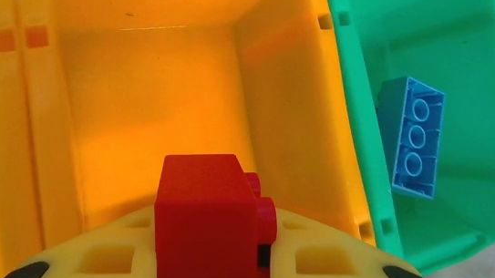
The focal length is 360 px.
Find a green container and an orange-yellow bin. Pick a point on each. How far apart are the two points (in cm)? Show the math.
Green container: pixel (421, 15), depth ~ 23.1 cm
Orange-yellow bin: pixel (168, 48), depth ~ 20.6 cm
Offset in the image plane ~ 16.3 cm
Depth offset = 23.1 - 20.6 = 2.5 cm
Total distance = sqrt(offset in the image plane**2 + depth offset**2) = sqrt(16.3**2 + 2.5**2) = 16.5 cm
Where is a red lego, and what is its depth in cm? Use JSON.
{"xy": [214, 221], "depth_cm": 6.4}
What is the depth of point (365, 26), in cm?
25.8
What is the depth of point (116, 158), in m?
0.189
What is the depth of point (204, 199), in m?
0.065
